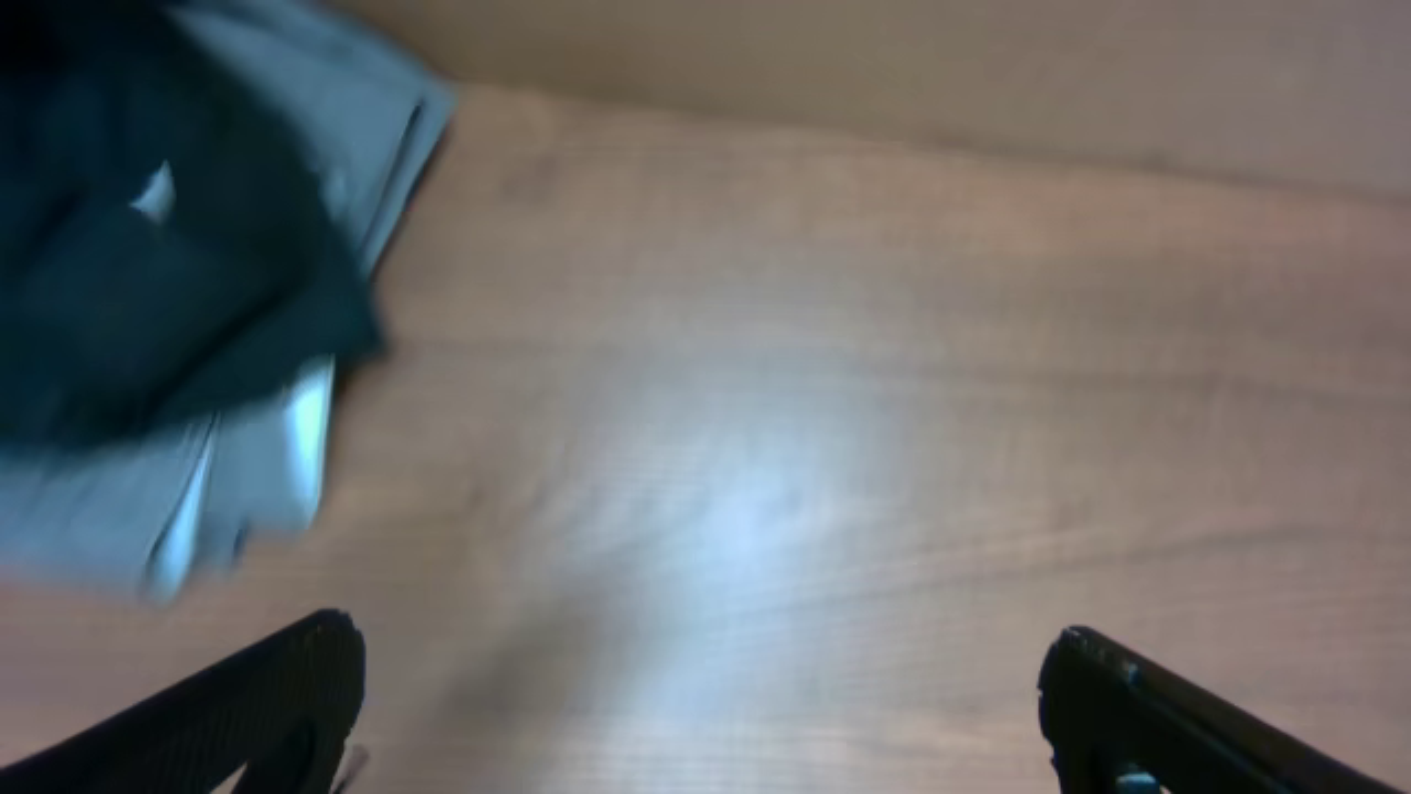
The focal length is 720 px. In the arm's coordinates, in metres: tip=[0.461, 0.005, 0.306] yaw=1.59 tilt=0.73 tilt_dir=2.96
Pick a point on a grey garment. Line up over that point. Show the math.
Grey garment: at (243, 477)
Where the gripper would land: (604, 600)
Offset right in the picture ≈ -0.164 m
Offset up in the picture ≈ 0.052 m
Picture right, in the arm's axes = (cos(yaw), sin(yaw)) = (cos(1.59), sin(1.59)) = (-0.019, 1.000)
Picture up, in the arm's axes = (-sin(yaw), cos(yaw)) = (-1.000, -0.019)
Move = offset right × picture right + offset up × picture up = -0.164 × (-0.019, 1.000) + 0.052 × (-1.000, -0.019) = (-0.049, -0.165) m
New position = tip + move = (0.461, 0.005) + (-0.049, -0.165) = (0.412, -0.160) m
Length of the move = √((-0.049)² + (-0.165)²) = 0.172 m
Lined up before the move (within 0.02 m)? 0.172 ≥ 0.02, so no
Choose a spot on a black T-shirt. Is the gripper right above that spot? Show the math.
Black T-shirt: at (155, 243)
Where the gripper would land: (604, 600)
Offset right in the picture ≈ -0.175 m
Offset up in the picture ≈ 0.127 m
Picture right, in the arm's axes = (cos(yaw), sin(yaw)) = (cos(1.59), sin(1.59)) = (-0.019, 1.000)
Picture up, in the arm's axes = (-sin(yaw), cos(yaw)) = (-1.000, -0.019)
Move = offset right × picture right + offset up × picture up = -0.175 × (-0.019, 1.000) + 0.127 × (-1.000, -0.019) = (-0.124, -0.177) m
New position = tip + move = (0.461, 0.005) + (-0.124, -0.177) = (0.337, -0.172) m
Length of the move = √((-0.124)² + (-0.177)²) = 0.216 m
Lined up (within 0.02 m)? 0.216 ≥ 0.02, so no
